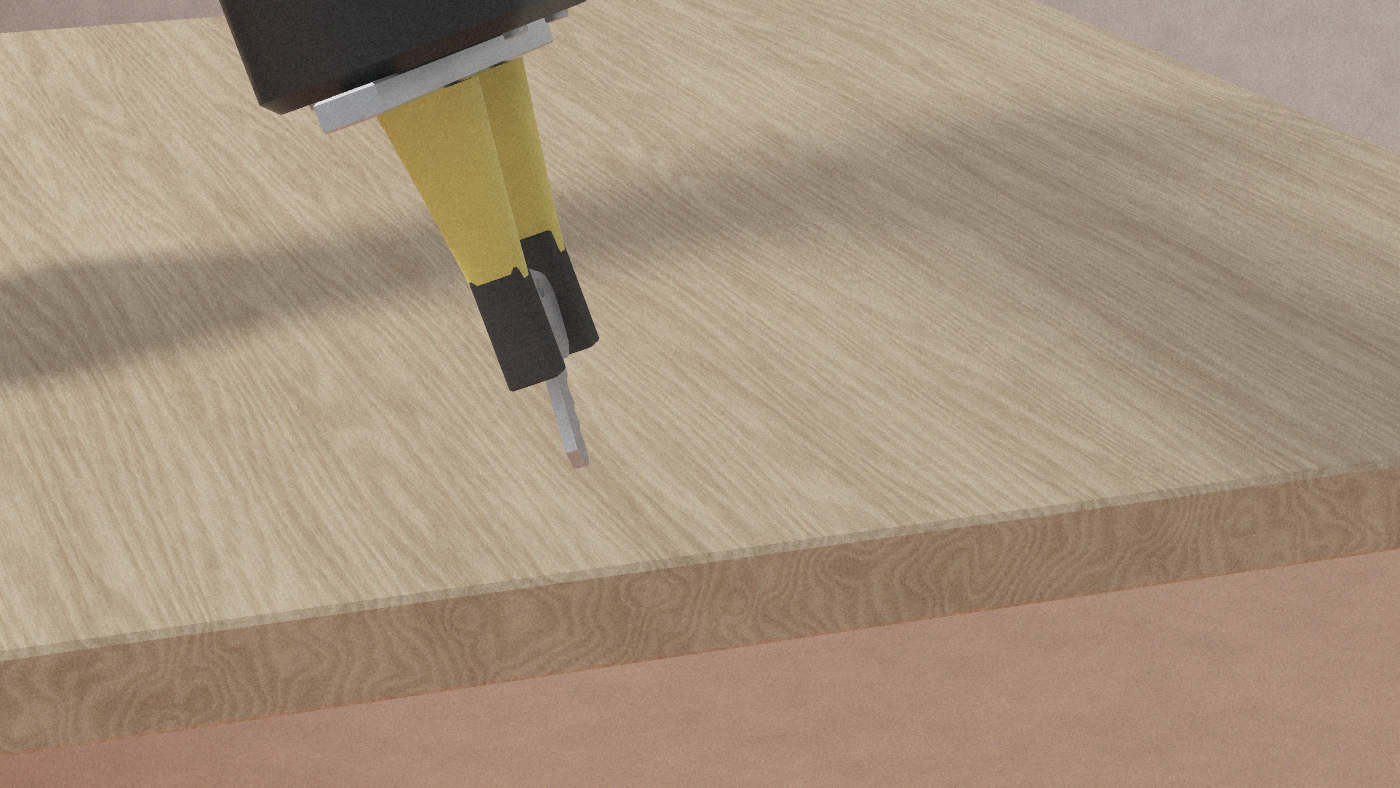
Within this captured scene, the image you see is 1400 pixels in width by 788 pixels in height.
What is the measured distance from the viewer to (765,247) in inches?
44.82

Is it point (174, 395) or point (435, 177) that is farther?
point (174, 395)

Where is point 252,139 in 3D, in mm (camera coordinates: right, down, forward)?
(-185, -105, 1301)

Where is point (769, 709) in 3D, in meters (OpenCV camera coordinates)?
(0.060, 0.274, 2.730)

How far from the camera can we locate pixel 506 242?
613mm

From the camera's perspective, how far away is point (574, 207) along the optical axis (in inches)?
47.00

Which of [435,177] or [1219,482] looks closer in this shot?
[435,177]

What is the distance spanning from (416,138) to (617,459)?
32.3 centimetres

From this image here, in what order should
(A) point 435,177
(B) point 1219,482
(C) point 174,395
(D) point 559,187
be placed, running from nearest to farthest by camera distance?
(A) point 435,177
(B) point 1219,482
(C) point 174,395
(D) point 559,187

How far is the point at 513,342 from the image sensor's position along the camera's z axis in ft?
2.024

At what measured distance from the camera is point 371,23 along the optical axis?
57.5cm

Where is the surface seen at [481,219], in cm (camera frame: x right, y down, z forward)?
(-4.3, -3.4, 61.2)

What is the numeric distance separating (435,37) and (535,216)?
74 mm

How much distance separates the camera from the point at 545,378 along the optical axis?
0.617m

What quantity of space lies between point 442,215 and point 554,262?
3.8cm

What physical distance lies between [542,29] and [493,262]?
0.088 meters

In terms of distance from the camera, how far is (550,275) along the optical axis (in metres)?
0.644

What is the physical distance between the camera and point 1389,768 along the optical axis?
2.607 meters

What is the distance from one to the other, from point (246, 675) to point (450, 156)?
0.247 meters

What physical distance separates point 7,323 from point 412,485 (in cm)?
22.1

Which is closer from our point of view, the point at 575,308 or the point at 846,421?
the point at 575,308

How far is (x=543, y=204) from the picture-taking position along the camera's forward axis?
0.643 m

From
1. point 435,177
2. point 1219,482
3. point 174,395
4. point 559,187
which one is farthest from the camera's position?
point 559,187
